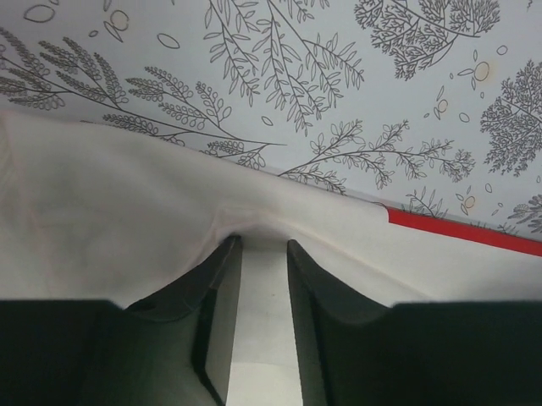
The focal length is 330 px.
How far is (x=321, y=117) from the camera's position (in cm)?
14.5

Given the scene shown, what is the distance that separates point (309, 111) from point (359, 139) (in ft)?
0.10

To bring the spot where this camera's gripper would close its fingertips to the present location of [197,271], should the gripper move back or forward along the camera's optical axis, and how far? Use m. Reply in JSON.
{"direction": "back", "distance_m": 0.046}

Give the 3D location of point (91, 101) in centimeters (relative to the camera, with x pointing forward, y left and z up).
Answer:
(11.7, 6.2, 3.7)

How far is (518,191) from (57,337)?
0.24 m

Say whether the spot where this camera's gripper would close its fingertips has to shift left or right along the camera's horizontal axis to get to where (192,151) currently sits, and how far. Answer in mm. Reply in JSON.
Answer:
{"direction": "left", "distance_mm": 27}

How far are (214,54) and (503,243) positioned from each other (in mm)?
204

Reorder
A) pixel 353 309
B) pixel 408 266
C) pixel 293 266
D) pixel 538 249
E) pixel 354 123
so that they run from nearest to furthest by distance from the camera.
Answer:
pixel 353 309 → pixel 293 266 → pixel 354 123 → pixel 408 266 → pixel 538 249

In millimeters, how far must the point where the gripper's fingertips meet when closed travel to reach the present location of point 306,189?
33

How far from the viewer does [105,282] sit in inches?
5.54

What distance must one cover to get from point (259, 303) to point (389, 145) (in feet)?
0.33

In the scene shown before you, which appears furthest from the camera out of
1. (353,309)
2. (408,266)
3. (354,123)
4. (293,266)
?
(408,266)

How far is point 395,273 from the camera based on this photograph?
18.3 centimetres

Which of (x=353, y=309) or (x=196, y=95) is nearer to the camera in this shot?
(x=353, y=309)

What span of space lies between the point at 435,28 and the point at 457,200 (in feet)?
0.31

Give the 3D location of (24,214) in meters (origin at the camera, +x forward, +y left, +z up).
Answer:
(0.121, 0.089, -0.003)

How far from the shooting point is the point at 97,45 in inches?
4.39

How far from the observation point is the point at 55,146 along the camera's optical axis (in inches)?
4.55

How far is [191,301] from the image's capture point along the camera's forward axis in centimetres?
7.9

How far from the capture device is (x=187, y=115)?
12.8 centimetres

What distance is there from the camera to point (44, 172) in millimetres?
118

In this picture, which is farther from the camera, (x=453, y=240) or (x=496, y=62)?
(x=453, y=240)

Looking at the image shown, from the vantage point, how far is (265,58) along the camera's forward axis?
0.424ft

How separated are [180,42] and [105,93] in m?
0.03

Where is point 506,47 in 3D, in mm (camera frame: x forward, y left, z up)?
(160, -118, 77)

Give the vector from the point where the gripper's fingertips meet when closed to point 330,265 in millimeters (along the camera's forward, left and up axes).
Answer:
(19, -35, -12)

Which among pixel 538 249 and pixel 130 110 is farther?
pixel 538 249
